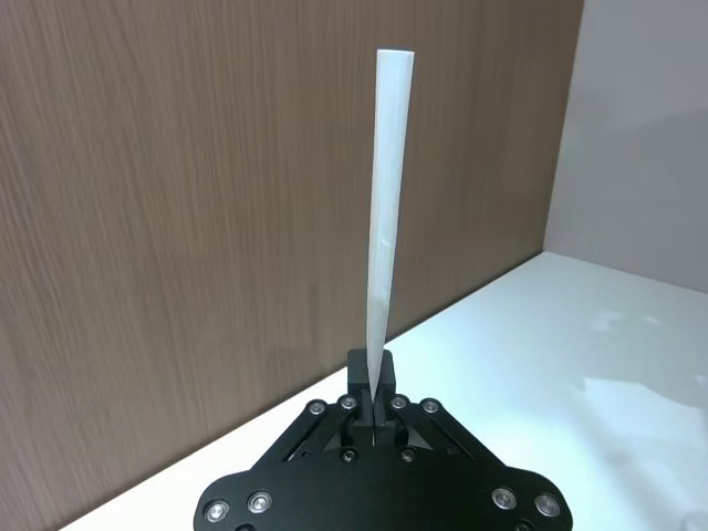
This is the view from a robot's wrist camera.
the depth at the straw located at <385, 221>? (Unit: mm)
The straw located at <385, 221> sits about 138 millimetres away.

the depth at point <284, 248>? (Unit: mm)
Point <284, 248> sits about 384 millimetres away.

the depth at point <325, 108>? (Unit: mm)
Point <325, 108> sits about 369 millimetres away.

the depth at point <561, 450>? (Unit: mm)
Point <561, 450> sits about 378 millimetres away.

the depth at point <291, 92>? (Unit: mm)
Point <291, 92> sits about 342 millimetres away.

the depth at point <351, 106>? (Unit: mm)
Point <351, 106> sits about 388 millimetres away.

